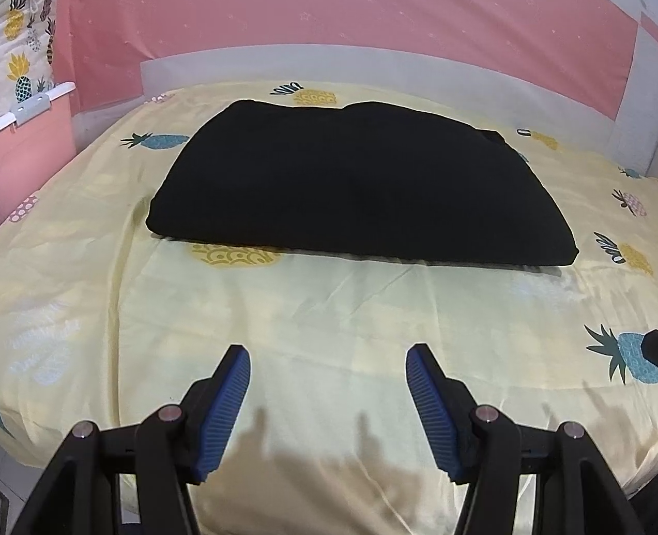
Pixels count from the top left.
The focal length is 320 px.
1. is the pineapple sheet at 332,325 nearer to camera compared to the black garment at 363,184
yes
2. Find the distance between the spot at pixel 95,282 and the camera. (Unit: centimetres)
26.2
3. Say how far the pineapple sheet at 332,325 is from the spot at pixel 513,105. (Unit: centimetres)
99.0
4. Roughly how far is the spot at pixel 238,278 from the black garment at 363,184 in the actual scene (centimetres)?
15.7
